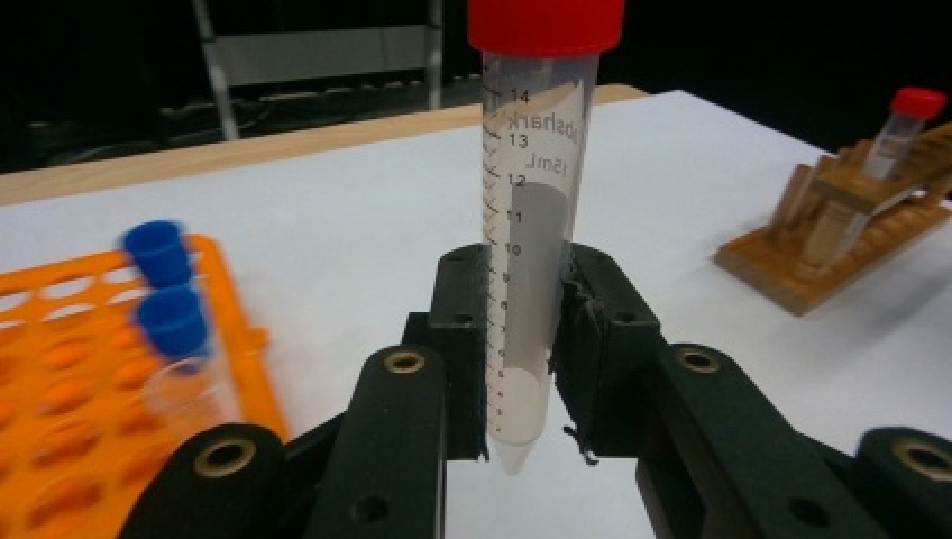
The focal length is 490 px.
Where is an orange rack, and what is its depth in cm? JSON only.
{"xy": [88, 445], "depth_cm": 15.9}
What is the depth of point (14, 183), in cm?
39.2
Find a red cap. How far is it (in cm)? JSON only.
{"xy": [531, 28], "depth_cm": 6.1}
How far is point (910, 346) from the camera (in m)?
0.299
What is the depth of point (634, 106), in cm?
60.1
